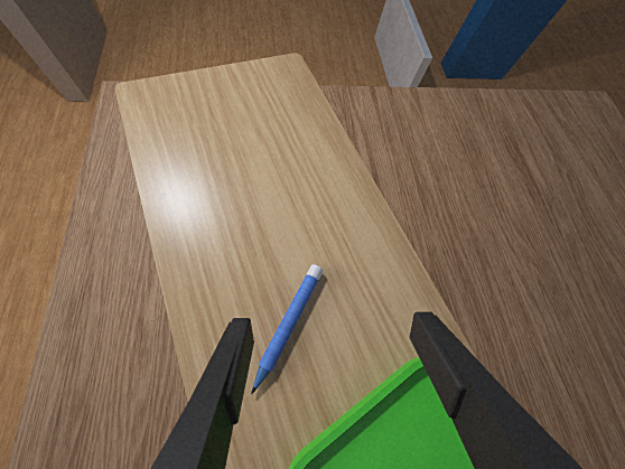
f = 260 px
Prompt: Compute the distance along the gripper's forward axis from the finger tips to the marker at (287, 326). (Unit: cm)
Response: 11.8

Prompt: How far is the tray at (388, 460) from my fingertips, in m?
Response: 0.216

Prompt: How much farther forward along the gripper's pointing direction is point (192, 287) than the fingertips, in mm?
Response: 153

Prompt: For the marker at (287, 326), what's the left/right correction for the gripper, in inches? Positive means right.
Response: -1.0

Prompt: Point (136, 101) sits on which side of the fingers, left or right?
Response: left

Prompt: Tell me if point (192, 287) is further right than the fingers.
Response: No

